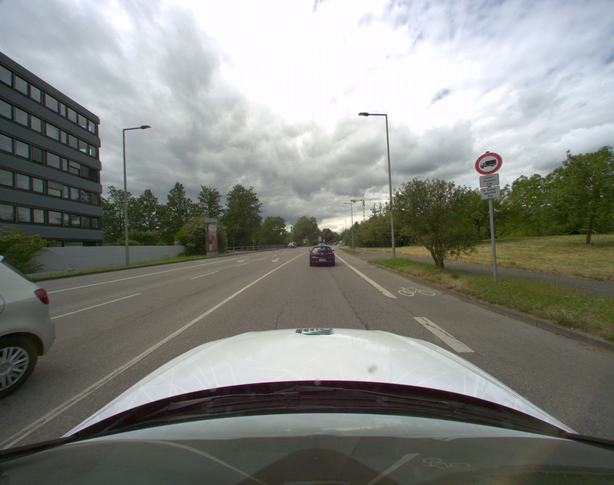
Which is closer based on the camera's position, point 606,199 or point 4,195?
point 606,199

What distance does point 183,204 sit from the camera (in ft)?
181

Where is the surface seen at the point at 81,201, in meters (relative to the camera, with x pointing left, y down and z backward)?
(30.17, -5.07, -30.14)

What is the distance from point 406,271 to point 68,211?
3889 centimetres

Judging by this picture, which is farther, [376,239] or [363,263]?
[376,239]

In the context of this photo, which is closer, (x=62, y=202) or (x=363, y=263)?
(x=363, y=263)

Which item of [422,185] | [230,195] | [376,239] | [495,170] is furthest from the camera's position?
[230,195]

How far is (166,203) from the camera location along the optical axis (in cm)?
5551

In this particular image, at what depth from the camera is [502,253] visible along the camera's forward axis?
13.7 meters

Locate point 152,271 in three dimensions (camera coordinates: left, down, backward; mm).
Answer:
(9963, 1861, -14437)

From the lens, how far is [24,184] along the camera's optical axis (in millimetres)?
24400

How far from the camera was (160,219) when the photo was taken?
178 feet

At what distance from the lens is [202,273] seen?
12.7 m

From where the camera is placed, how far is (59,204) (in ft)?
89.0

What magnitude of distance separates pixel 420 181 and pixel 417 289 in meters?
4.15

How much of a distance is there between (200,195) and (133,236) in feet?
65.6

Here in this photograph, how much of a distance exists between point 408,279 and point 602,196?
1180 centimetres

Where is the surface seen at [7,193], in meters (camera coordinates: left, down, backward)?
(29.34, -4.56, -22.22)

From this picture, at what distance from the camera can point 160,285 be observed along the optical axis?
29.9 ft

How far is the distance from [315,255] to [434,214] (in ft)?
27.5

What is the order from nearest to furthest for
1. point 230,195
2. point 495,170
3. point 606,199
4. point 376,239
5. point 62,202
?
point 495,170 → point 606,199 → point 62,202 → point 376,239 → point 230,195

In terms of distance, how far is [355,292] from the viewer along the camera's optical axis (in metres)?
7.14

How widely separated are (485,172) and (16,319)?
30.4ft
